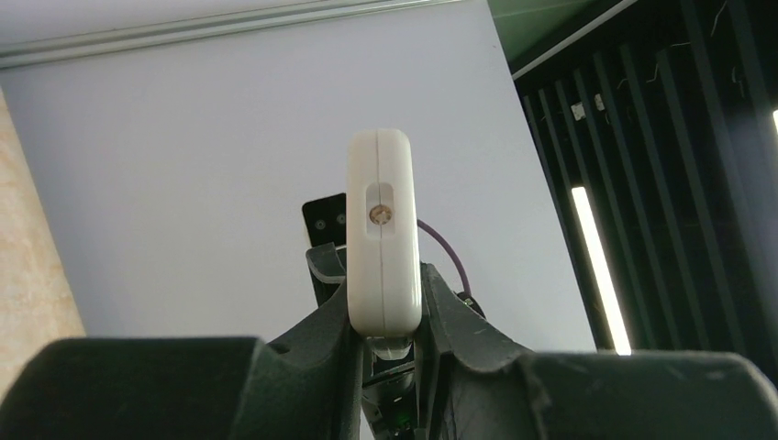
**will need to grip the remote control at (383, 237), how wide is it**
about 0.016 metres

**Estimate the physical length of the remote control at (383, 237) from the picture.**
about 0.050 metres

